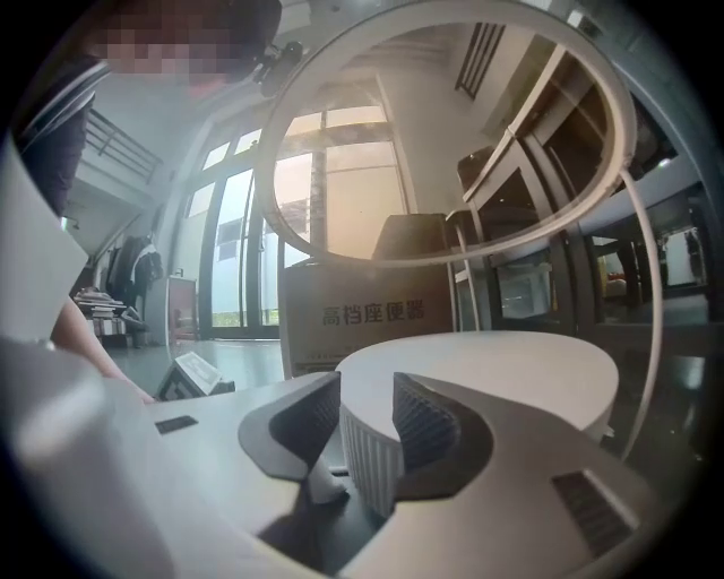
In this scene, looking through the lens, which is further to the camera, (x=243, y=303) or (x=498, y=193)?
(x=243, y=303)

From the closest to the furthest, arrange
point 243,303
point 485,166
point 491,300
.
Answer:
1. point 485,166
2. point 491,300
3. point 243,303

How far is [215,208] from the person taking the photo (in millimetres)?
1875

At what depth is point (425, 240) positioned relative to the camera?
0.69 meters

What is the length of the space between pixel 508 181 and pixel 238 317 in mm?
2460

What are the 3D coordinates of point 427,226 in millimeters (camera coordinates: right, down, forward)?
(265, -277, 695)

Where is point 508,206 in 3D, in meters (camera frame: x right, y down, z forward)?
(0.549, -0.325, 0.509)

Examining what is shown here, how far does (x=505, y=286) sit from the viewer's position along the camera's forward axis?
566 mm

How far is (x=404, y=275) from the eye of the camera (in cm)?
66.6

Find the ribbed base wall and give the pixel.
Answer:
[373,464]

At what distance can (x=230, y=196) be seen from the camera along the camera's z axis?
1.88 meters

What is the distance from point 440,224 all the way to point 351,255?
1.477ft

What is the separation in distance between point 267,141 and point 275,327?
1899 millimetres

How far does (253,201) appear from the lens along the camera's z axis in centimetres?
184.5

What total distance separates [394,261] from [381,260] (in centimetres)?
4.6

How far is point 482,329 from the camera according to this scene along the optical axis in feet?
2.41

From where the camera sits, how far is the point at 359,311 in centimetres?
65.5

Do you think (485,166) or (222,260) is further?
(222,260)
